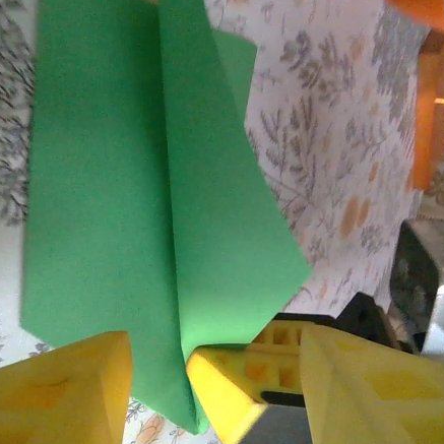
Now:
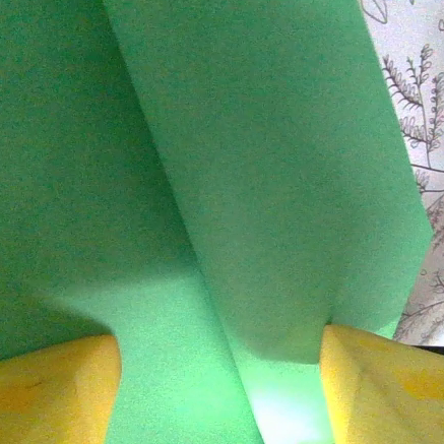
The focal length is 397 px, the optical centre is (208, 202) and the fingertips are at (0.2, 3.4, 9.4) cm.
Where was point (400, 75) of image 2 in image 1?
[268, 121]
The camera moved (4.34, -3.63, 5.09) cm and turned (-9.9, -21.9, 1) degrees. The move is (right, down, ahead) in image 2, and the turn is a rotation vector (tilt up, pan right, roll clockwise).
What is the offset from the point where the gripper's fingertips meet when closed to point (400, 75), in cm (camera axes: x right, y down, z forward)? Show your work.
In image 1: (268, 121)
Lens distortion: small
Corrected for the turn = (268, 121) rotated by (9.9, 21.9, -1) degrees = (449, 24)
Disparity in y = 24 - 75 = -51 px
Pixels from centre = 24 - 202 = -178 px
Depth = (focal length * move down - pixels from centre * move ahead) / disparity = (397 * (-3.63) - (-178) * 5.09) / (-51) = (-1441.11 - (-906.02)) / (-51) = -535.09 / (-51) = 10.5 cm
Right of the camera = (x - centre x) * depth / focal length = (400 - 208) * 10.5 / 397 = 5.1 cm
Down from the camera = (y - centre y) * depth / focal length = (75 - 202) * 10.5 / 397 = -3.4 cm
From the fingertips = (right, down, depth) - fingertips = (5.1, -3.4, 10.5) - (0.2, 3.4, 9.4) = (4.9, -6.8, 1.1) cm
Would the fingertips close on that exact spot? no
